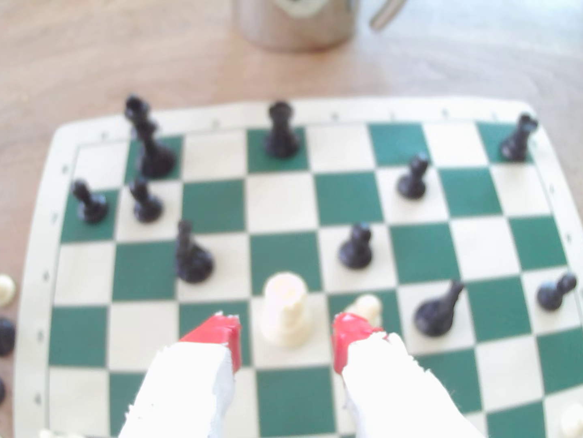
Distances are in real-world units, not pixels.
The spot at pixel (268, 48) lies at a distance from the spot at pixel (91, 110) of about 0.135 m.
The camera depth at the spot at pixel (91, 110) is 0.320 m.
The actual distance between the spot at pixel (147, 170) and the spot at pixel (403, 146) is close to 0.156 m.
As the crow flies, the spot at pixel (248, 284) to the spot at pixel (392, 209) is 0.091 m.
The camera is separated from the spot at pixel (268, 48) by 0.346 m.
